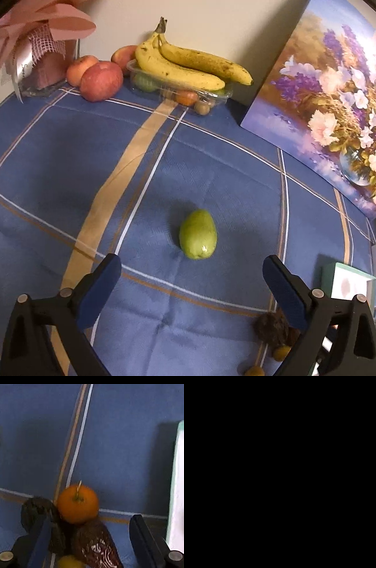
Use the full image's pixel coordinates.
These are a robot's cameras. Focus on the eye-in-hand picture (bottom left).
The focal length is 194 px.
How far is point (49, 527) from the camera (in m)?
0.11
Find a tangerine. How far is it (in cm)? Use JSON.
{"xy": [78, 503], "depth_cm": 15.4}
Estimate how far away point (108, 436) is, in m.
0.20
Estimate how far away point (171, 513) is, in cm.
13.5
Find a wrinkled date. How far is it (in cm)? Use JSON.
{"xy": [98, 549], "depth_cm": 13.8}
